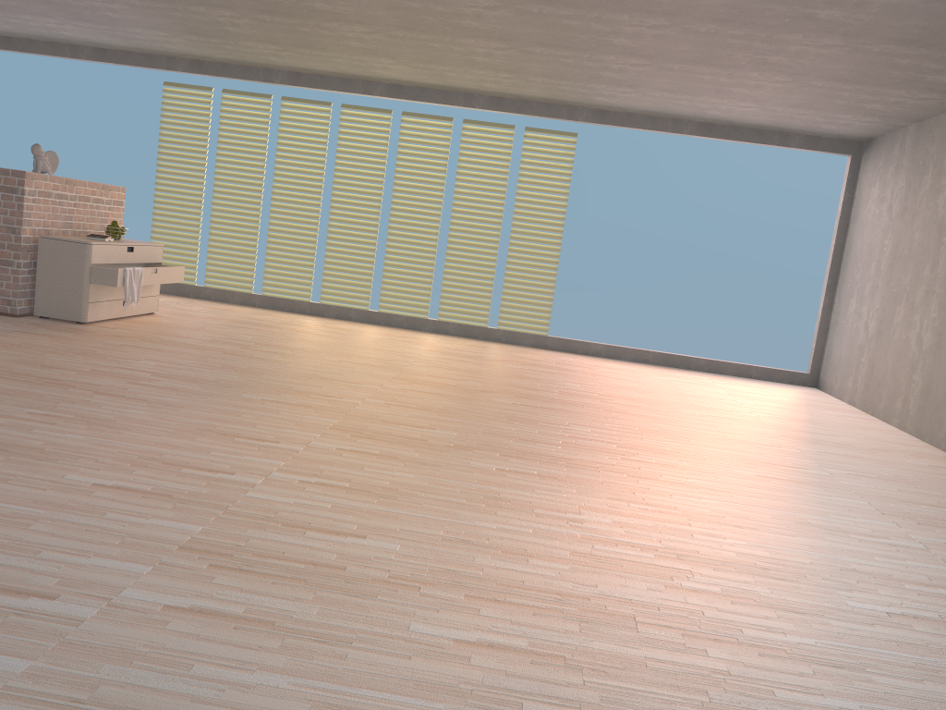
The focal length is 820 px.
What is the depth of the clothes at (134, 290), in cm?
626.6
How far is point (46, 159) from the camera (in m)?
6.103
